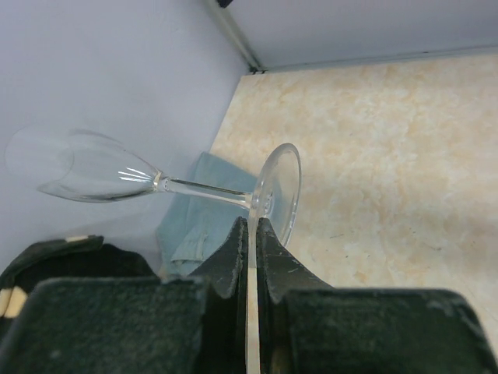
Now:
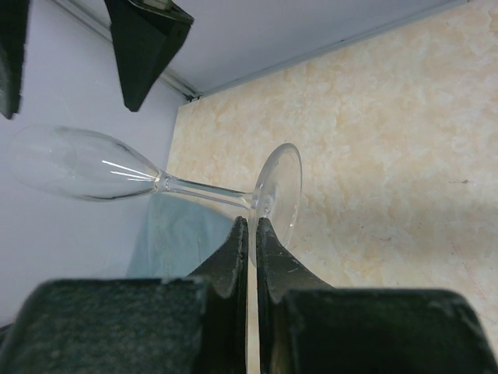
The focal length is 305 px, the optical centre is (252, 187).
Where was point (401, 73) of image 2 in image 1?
[486, 98]
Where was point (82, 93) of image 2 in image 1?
[164, 38]
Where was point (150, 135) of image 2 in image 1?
[211, 97]
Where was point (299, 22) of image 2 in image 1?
[393, 24]
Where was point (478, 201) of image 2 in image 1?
out of view
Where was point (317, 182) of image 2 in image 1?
[376, 181]
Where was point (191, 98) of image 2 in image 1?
[254, 70]
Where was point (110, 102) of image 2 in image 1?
[185, 54]
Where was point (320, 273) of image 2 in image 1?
[362, 264]
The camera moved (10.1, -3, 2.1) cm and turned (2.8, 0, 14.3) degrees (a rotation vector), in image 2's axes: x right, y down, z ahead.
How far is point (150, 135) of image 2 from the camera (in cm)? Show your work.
In image 1: (211, 97)
Lens distortion: small
With the camera's turn undone = (211, 97) rotated by (-2.8, 0, -14.3) degrees = (193, 126)
Parallax in x = 193 - 150 = 43 px
Pixels from centre = 193 - 252 = -59 px
Depth = (focal length * move right - pixels from centre * move ahead) / parallax = (305 * 10.1 - (-59) * 2.1) / 43 = (3080.5 - (-123.9)) / 43 = 3204.4 / 43 = 74.5 cm
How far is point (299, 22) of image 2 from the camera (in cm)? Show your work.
In image 1: (393, 24)
Lens distortion: small
With the camera's turn undone = (393, 24) rotated by (-2.8, 0, -14.3) degrees = (348, 14)
Parallax in x = 348 - 299 = 49 px
Pixels from centre = 348 - 252 = 96 px
Depth = (focal length * move right - pixels from centre * move ahead) / parallax = (305 * 10.1 - 96 * 2.1) / 49 = (3080.5 - 201.6) / 49 = 2878.9 / 49 = 58.8 cm
